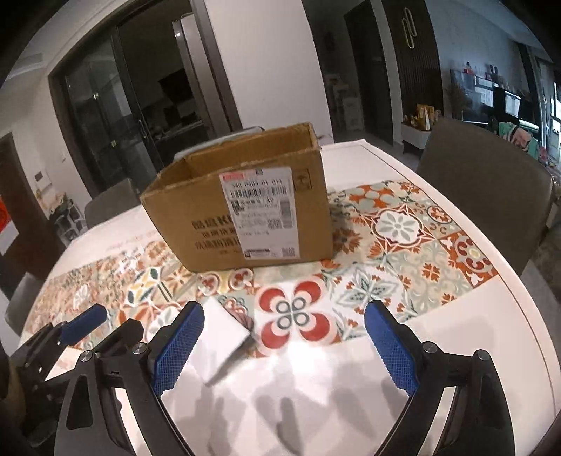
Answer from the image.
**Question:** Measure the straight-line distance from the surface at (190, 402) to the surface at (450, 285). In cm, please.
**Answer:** Estimated: 32.5 centimeters.

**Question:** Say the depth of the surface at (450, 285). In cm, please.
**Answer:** It's roughly 19.9 centimeters from the lens.

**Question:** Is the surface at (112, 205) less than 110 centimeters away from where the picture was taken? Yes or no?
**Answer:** Yes

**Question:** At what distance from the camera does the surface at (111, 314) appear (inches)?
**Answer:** Roughly 11.3 inches from the viewpoint.

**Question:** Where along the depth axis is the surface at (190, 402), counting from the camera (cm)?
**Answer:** Roughly 16.8 centimeters.

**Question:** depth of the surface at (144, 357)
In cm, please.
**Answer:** The depth is 6.2 centimeters.

